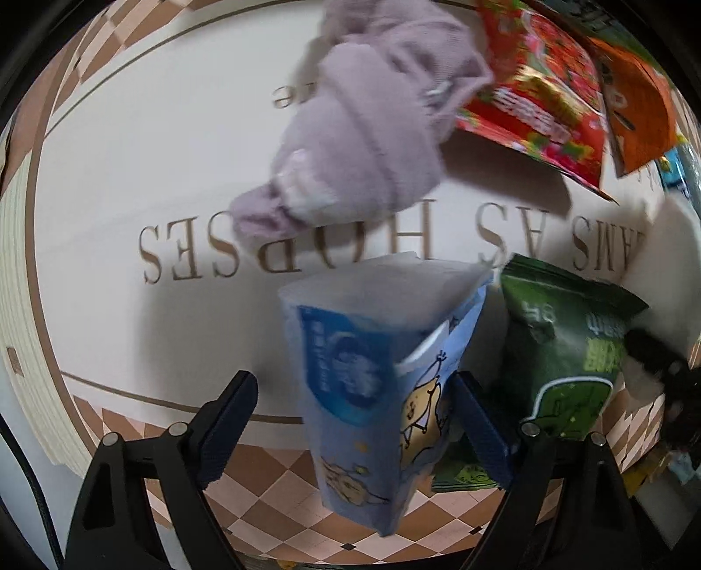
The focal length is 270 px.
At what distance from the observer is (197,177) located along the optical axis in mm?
88

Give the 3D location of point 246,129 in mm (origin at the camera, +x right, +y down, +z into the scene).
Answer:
(-42, -64, 84)

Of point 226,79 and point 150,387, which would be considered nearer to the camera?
point 226,79

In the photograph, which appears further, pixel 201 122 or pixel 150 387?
pixel 150 387

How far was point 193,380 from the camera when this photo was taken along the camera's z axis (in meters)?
0.109

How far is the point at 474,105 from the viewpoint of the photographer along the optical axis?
0.258 feet

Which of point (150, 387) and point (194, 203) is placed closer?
point (194, 203)

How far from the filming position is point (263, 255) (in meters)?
0.097

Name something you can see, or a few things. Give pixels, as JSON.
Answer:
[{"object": "orange bag", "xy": [635, 105]}, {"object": "blue tissue pack", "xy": [377, 377]}, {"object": "green snack bag", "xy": [565, 350]}, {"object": "red snack bag", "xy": [534, 87]}, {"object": "knotted lilac cloth", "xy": [368, 131]}, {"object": "cream mat", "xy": [132, 176]}]

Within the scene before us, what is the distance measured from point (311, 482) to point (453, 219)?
0.499 feet

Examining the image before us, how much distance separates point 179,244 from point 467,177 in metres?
0.119

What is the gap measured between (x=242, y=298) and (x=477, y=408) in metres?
0.095

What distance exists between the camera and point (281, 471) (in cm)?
12.3

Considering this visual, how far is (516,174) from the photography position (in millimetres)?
88

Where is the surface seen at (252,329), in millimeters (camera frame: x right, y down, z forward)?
(-41, 14, 103)

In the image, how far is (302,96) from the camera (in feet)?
0.269

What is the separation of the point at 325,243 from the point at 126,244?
0.329ft

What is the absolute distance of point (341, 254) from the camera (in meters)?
0.096
